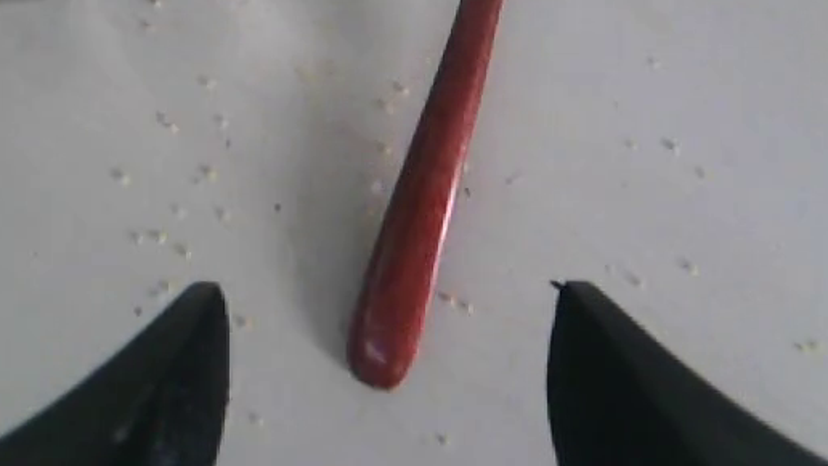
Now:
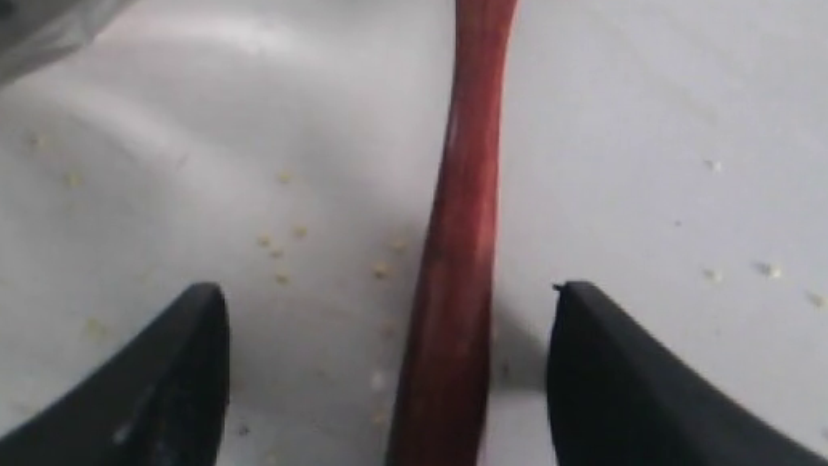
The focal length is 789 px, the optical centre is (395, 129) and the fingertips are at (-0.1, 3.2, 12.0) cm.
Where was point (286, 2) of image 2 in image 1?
out of view
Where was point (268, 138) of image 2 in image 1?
out of view
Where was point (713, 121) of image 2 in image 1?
[662, 28]
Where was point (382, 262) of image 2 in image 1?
[392, 100]
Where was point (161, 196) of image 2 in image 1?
[225, 25]
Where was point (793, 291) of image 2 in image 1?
[686, 165]
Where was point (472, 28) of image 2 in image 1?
out of view
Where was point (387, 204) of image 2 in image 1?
[401, 57]
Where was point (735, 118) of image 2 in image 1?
[679, 28]
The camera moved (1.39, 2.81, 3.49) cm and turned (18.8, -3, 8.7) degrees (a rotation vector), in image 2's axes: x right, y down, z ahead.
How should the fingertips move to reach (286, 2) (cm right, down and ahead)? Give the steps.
Same point in image 1: out of view, so can't triangulate
Depth ≈ 14.6 cm
Right of the camera = (x − centre x) × depth ÷ focal length = (286 − 395) × 14.6 ÷ 789 = -2.0 cm
Down from the camera = (y − centre y) × depth ÷ focal length = (2 − 129) × 14.6 ÷ 789 = -2.4 cm
Offset = (right, down, depth) − fingertips = (-2.0, -2.4, 14.6) − (-0.1, 3.2, 12.0) = (-1.9, -5.6, 2.6) cm
Between the fingers? no
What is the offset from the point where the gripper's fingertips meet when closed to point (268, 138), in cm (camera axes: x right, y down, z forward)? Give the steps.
Same point in image 1: out of view, so can't triangulate
Depth ≈ 14.0 cm
Right of the camera = (x − centre x) × depth ÷ focal length = (268 − 395) × 14.0 ÷ 789 = -2.3 cm
Down from the camera = (y − centre y) × depth ÷ focal length = (138 − 129) × 14.0 ÷ 789 = 0.2 cm
Offset = (right, down, depth) − fingertips = (-2.3, 0.2, 14.0) − (-0.1, 3.2, 12.0) = (-2.2, -3.0, 2.0) cm
Between the fingers? no
